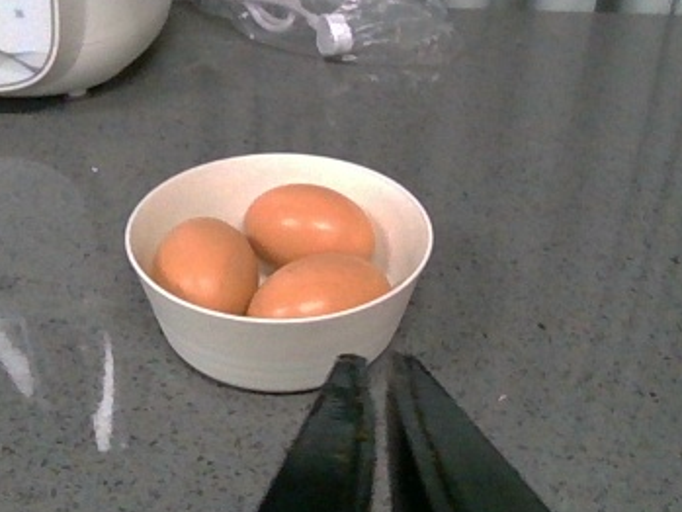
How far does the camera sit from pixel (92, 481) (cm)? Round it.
25cm.
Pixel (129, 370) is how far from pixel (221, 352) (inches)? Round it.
2in.
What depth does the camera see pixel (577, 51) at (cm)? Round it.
61cm.
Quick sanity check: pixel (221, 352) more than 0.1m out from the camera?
Yes.
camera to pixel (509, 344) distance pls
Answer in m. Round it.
0.32m.
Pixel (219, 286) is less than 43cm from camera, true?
Yes.
